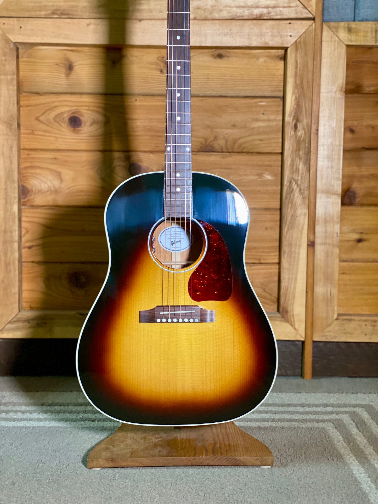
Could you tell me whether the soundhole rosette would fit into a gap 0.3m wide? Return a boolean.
true
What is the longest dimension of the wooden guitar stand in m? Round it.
0.3m
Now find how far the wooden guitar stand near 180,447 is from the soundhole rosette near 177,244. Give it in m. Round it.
0.4m
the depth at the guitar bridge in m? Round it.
1.3m
